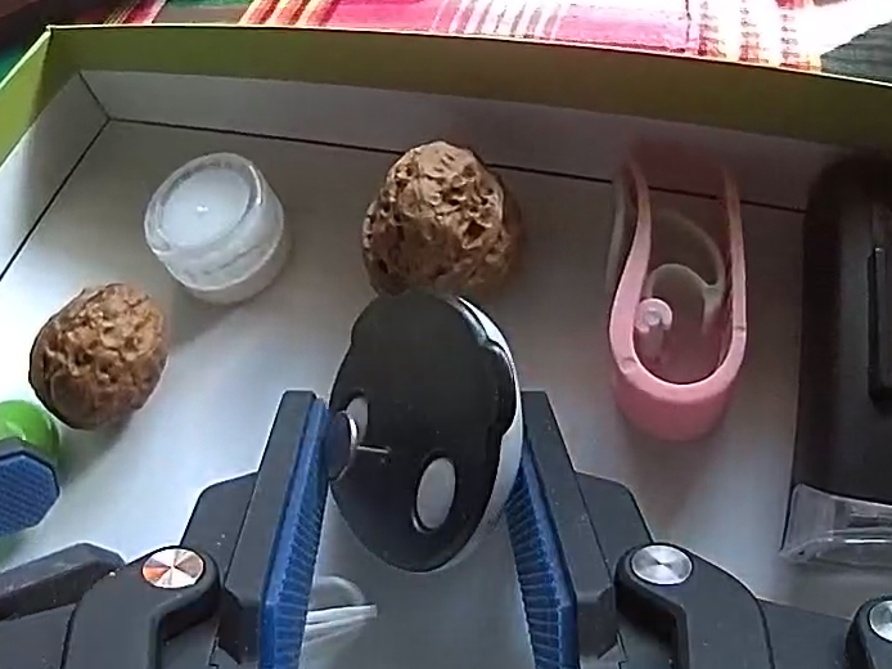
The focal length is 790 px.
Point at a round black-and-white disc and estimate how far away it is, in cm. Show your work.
Pixel: (428, 449)
Opposite edges: (419, 291), (432, 570)
Size in the image = sqrt((432 - 419)**2 + (570 - 291)**2) = 279 px
Physical size ~ 4.0 cm
Distance from the camera = focal length * physical size / size in the image = 790 * 4.0 / 279 = 11.3 cm
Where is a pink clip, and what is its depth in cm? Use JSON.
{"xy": [676, 308], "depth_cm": 12.0}
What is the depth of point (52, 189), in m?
0.196
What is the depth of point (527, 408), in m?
0.112
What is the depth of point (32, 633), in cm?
7.1
